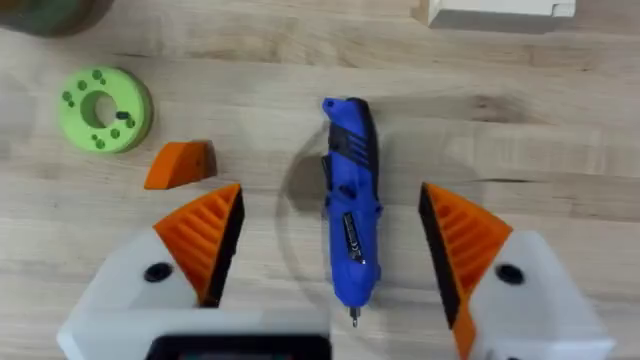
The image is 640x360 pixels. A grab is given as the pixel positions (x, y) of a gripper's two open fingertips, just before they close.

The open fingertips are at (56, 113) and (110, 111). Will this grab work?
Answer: Yes

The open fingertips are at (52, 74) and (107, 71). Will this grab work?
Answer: No

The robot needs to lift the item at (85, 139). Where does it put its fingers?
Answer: [[106, 160], [109, 114]]

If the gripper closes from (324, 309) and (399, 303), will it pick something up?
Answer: No

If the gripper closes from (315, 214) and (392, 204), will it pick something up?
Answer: Yes

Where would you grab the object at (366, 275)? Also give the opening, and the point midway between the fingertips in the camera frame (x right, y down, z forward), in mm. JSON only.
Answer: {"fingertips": [[314, 202], [391, 197]], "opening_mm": 77, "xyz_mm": [28, 26, 367]}

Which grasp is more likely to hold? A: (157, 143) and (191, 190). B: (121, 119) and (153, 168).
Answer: A

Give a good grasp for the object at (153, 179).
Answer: [[171, 206], [173, 128]]

